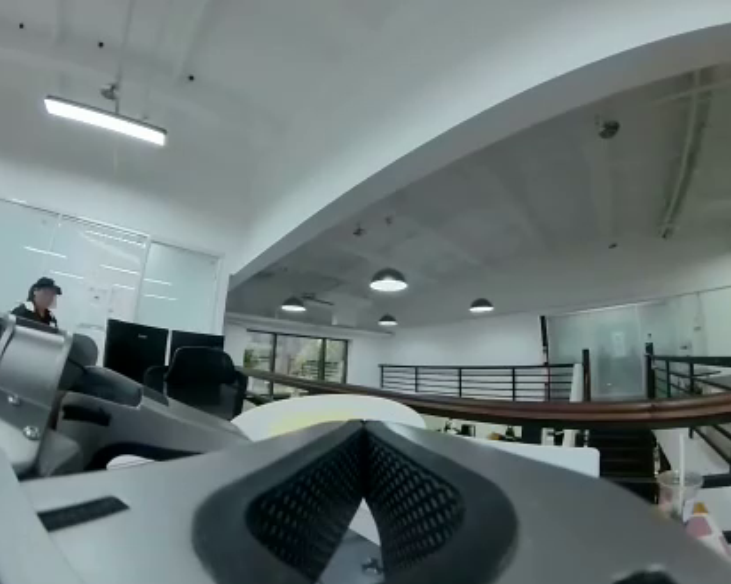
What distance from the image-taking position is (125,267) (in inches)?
97.04

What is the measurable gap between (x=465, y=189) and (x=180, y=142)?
369.5 centimetres

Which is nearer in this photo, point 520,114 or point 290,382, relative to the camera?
point 520,114

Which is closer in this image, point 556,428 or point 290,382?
point 556,428

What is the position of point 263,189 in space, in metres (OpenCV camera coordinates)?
(-1.263, -1.277, 3.104)

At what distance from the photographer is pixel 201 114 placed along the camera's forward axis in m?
2.443

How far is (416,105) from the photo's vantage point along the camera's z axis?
133.5cm

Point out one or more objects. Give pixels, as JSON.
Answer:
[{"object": "plate", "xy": [334, 416]}]

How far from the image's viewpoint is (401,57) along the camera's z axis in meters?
1.571

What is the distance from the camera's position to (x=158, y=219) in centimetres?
275.3

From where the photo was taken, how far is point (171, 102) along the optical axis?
219.6 centimetres

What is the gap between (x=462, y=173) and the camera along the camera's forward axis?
2.949 m

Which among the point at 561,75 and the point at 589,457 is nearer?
the point at 589,457

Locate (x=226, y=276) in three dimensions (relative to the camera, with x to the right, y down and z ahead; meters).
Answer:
(-1.773, -0.207, 3.205)

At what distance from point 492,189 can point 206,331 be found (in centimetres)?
401.7

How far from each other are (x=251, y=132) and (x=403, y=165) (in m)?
2.451

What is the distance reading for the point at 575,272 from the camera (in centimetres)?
406.0

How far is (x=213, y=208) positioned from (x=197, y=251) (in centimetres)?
62.0
